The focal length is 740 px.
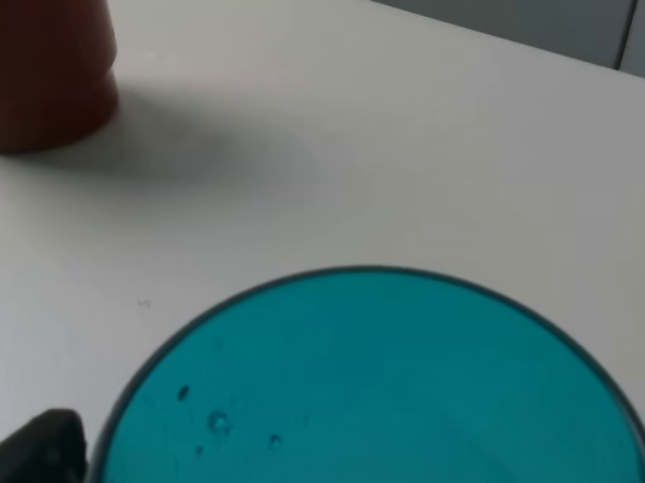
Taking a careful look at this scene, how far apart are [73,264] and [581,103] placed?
0.225 metres

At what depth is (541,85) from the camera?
34.2 cm

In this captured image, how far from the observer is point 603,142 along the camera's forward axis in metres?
0.307

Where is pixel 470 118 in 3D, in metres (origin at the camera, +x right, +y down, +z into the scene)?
(0.065, -0.054, 0.324)

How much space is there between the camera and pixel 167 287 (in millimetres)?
249

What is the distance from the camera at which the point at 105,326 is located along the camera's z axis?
236 mm

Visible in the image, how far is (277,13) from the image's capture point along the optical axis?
15.77 inches

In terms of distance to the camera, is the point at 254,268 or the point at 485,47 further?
the point at 485,47

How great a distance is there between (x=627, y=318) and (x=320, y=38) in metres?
0.218

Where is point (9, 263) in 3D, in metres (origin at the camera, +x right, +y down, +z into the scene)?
(-0.107, 0.007, 0.258)

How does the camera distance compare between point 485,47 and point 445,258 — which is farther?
point 485,47

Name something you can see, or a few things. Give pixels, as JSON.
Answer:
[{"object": "cup", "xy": [368, 412]}]

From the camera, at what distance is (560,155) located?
302mm

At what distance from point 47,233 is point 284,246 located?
0.085m

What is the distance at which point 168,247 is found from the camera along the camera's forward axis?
26.3 cm

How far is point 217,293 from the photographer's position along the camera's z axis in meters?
0.248

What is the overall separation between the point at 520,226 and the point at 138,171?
150 millimetres
